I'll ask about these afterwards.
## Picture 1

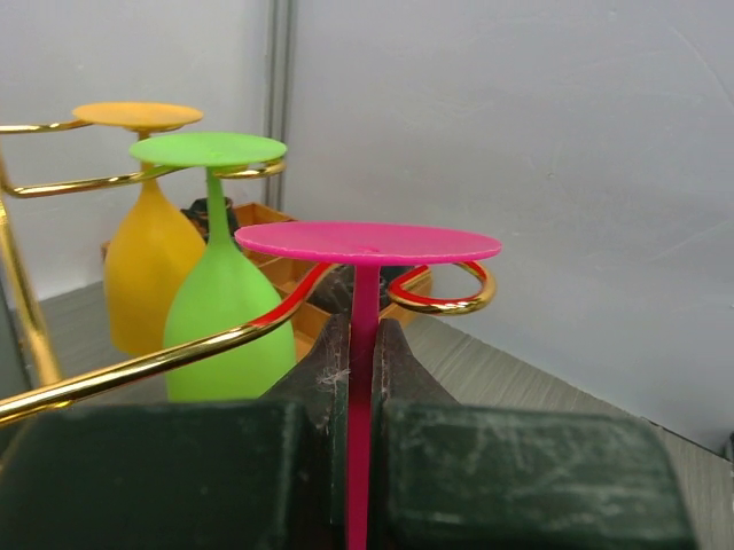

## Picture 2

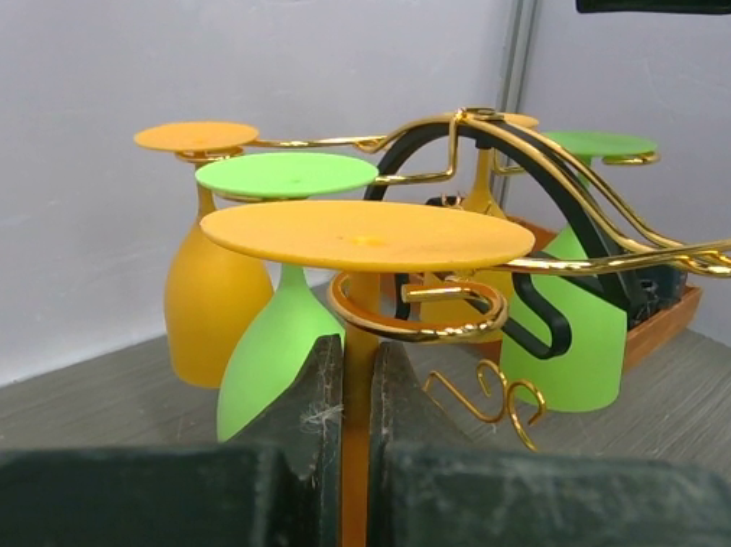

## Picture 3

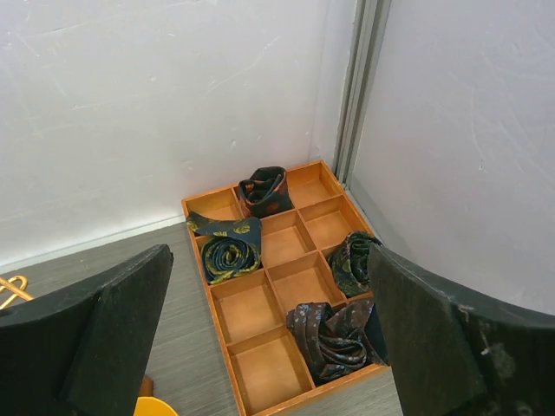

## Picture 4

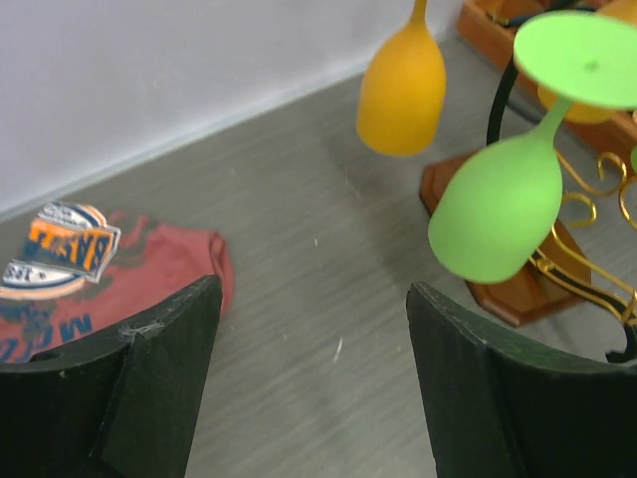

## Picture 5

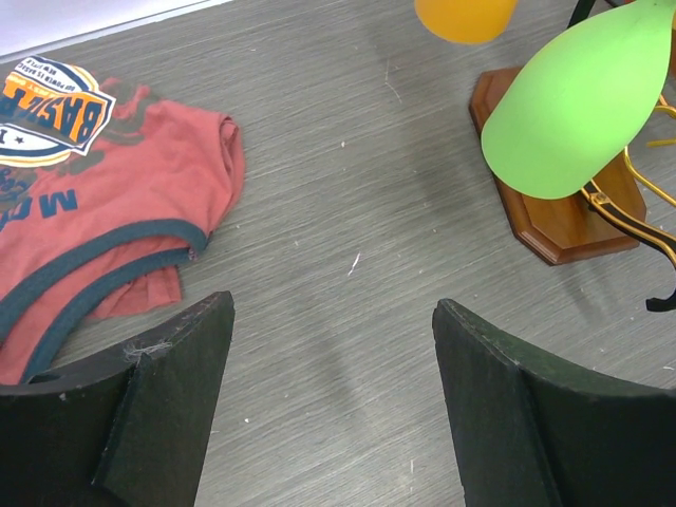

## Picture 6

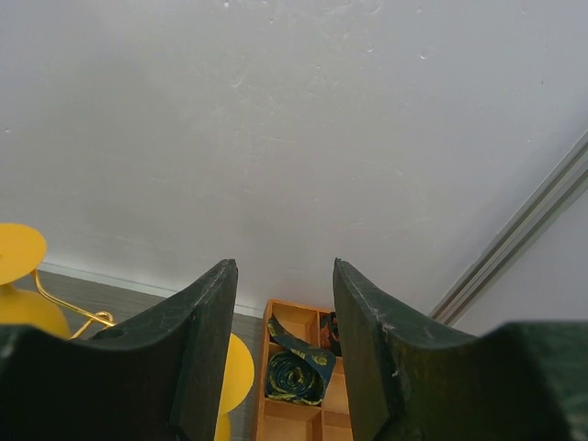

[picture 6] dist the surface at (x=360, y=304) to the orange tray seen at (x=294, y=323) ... 56 centimetres
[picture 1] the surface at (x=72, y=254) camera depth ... 56 centimetres
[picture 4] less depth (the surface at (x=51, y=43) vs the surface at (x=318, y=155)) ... The surface at (x=51, y=43)
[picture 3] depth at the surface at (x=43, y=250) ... 57 centimetres
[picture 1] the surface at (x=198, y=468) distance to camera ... 3 centimetres
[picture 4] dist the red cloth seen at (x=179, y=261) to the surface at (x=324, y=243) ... 16 centimetres
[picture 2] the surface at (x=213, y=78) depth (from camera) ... 57 centimetres
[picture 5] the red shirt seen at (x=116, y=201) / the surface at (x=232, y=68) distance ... 19 centimetres
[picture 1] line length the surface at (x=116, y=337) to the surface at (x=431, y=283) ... 40 centimetres
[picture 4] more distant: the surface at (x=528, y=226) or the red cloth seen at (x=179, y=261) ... The red cloth seen at (x=179, y=261)
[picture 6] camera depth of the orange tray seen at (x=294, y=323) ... 64 centimetres
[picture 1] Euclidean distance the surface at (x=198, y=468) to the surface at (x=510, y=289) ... 61 centimetres
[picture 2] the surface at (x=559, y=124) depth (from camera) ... 81 centimetres
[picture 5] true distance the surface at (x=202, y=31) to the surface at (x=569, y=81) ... 38 centimetres
